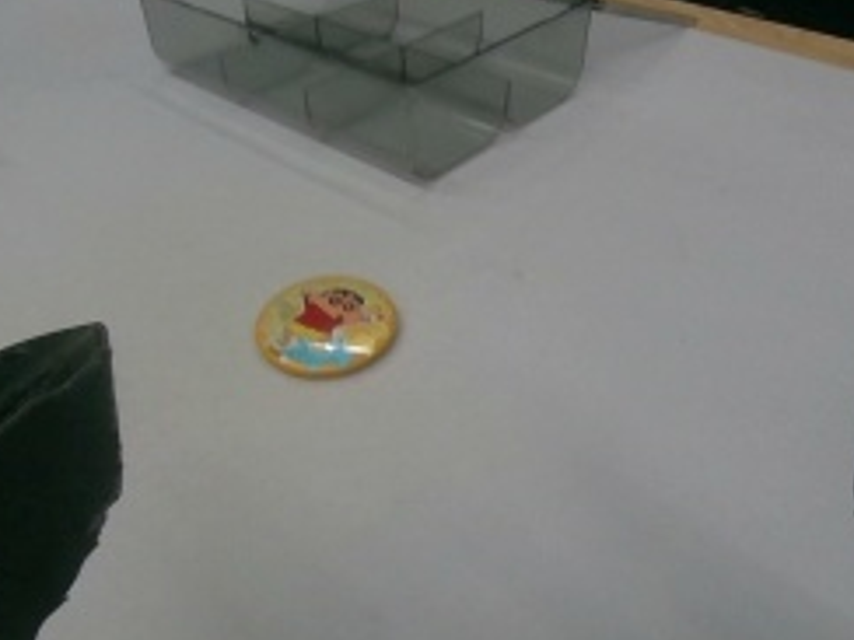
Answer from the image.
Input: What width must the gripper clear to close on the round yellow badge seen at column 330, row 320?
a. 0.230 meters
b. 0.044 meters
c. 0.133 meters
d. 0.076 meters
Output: b. 0.044 meters
